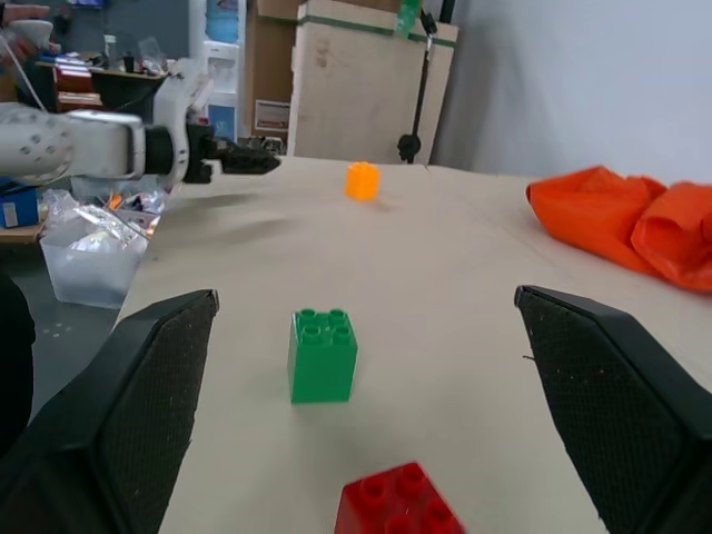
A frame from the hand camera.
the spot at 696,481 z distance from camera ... 0.056 metres.
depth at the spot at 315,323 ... 0.236 metres.
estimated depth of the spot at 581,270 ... 0.454 metres.
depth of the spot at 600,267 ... 0.469 metres.
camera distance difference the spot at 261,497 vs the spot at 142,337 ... 0.108 metres.
